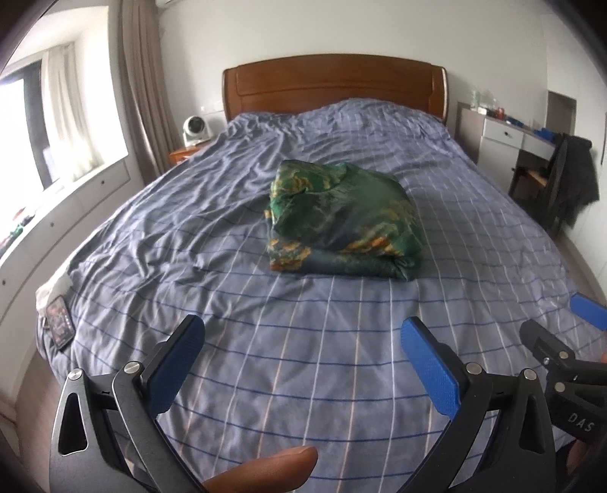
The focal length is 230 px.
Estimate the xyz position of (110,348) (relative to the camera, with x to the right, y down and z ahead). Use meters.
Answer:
(-0.327, 0.164, 0.282)

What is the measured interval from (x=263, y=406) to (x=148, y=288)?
33.2 cm

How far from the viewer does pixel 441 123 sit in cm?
121.3

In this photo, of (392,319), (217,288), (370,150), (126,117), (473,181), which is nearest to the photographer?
(392,319)

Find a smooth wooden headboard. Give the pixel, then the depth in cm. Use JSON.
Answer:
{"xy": [334, 82], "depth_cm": 150.9}

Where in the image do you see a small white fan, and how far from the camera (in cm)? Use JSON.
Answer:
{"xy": [195, 129], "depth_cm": 186.0}

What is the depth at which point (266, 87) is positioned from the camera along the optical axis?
5.240 ft

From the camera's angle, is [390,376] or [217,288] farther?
[217,288]

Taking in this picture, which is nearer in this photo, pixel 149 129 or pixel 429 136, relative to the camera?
pixel 429 136

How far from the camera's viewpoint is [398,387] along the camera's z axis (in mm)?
232

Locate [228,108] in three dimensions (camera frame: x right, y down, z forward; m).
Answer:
(-0.639, -1.273, 1.731)

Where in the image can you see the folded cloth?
(342, 220)

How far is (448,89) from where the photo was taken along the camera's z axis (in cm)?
142.2

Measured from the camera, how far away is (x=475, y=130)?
1330 mm

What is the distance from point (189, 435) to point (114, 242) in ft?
1.982

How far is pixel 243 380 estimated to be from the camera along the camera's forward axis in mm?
263

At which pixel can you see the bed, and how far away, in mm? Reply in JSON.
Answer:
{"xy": [304, 379], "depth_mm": 260}

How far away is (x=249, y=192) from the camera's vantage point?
0.681 metres

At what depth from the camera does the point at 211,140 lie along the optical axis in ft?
6.264

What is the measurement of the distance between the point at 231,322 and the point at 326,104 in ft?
6.022

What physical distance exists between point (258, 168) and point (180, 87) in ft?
6.598
